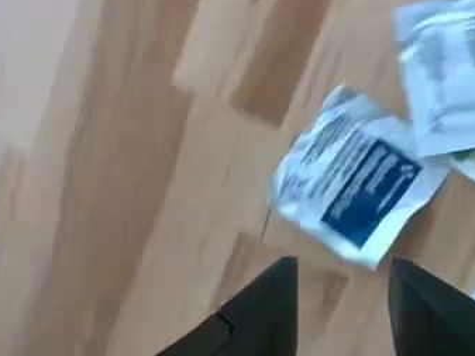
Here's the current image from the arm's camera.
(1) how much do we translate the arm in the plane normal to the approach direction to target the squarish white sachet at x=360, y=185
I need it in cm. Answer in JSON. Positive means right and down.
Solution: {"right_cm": 0.9, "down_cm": -0.8}
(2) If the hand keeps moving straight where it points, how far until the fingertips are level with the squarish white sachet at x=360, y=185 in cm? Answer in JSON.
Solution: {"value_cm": 5.6}
